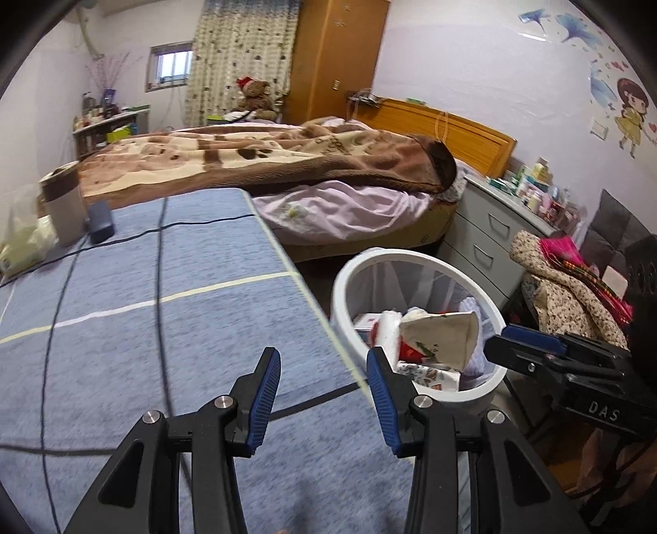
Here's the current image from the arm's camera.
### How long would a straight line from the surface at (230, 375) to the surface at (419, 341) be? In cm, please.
21.2cm

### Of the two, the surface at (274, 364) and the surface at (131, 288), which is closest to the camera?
The surface at (274, 364)

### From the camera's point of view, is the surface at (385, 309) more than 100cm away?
Nope

